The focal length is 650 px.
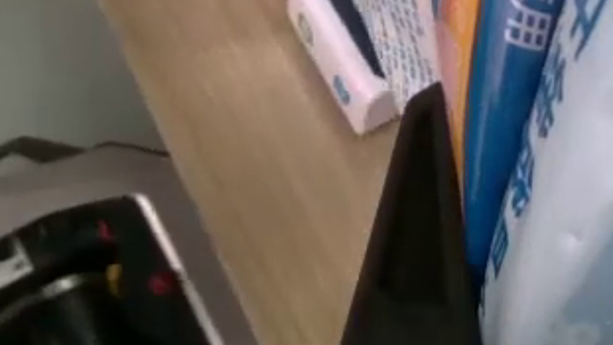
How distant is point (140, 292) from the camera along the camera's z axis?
794 millimetres

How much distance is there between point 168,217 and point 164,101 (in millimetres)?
453

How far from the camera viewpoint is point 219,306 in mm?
812

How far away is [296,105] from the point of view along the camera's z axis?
401 mm

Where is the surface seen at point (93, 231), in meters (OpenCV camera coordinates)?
(-0.246, 0.068, 0.814)

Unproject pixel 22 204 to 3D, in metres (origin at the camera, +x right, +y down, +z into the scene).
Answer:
(-0.353, 0.038, 0.882)

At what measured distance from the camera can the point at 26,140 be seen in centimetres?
114.7

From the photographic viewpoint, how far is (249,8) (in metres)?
0.42

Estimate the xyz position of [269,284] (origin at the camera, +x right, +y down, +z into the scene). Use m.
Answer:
(-0.019, 0.063, 0.377)

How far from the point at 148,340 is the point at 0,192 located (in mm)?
283

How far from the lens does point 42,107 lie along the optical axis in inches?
47.02

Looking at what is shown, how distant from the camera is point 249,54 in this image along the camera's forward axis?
0.41 metres

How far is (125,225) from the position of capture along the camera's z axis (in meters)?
0.82

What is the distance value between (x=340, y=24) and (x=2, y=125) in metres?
0.98

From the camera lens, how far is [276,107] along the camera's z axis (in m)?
0.40

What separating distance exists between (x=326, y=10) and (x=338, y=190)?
104 mm

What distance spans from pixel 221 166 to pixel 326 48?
0.10 meters
